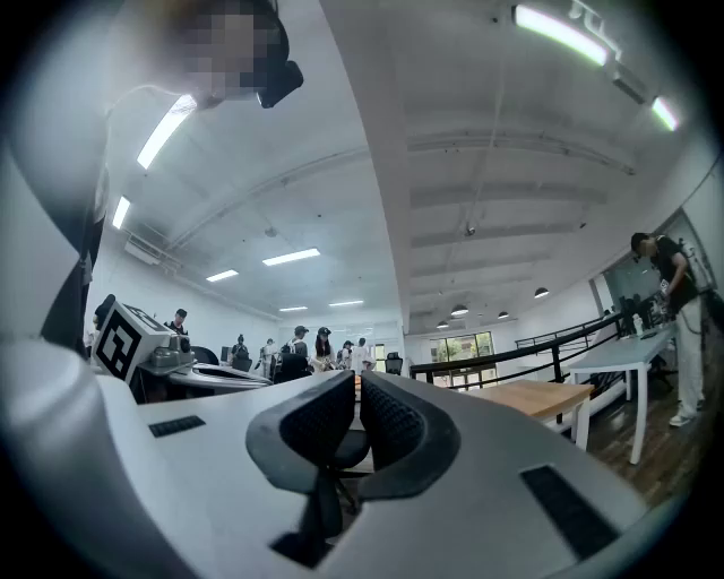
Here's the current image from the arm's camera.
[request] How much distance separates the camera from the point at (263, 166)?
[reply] 2.052 m.
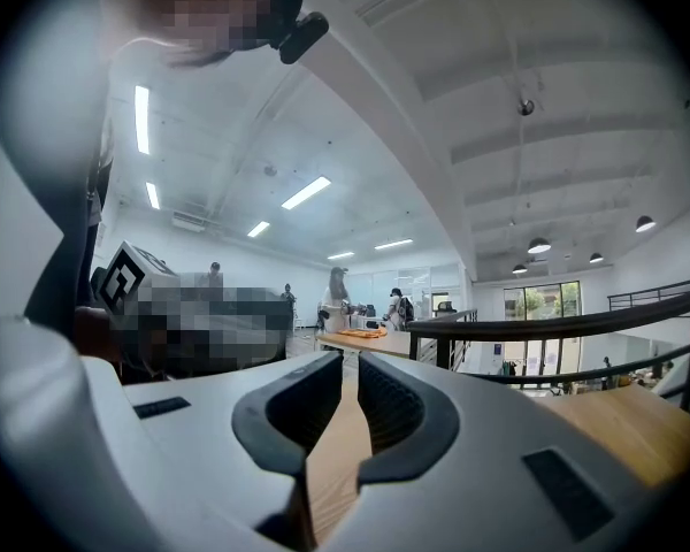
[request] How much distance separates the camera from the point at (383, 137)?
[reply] 0.976 m.
